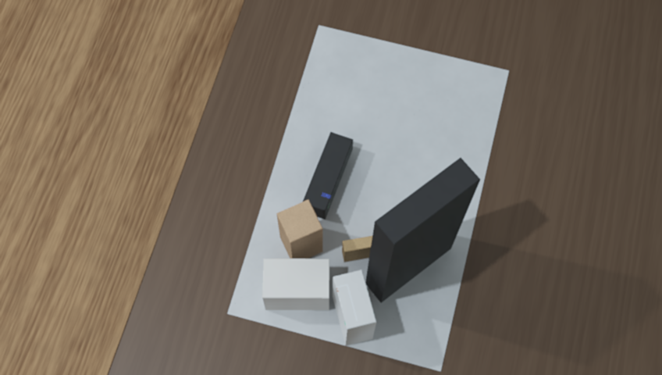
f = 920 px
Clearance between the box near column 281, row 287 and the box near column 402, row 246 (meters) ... 0.045 meters
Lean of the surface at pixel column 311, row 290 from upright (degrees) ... 90°
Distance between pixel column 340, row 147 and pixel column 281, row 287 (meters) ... 0.206 meters
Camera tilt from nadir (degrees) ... 21°
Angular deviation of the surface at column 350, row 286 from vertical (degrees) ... 90°
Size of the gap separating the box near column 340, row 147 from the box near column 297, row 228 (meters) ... 0.013 meters
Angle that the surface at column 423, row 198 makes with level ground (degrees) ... 0°
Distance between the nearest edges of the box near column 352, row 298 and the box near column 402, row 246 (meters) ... 0.011 meters
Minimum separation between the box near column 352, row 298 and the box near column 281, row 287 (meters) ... 0.004 meters
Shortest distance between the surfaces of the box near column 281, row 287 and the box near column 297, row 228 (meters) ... 0.010 meters
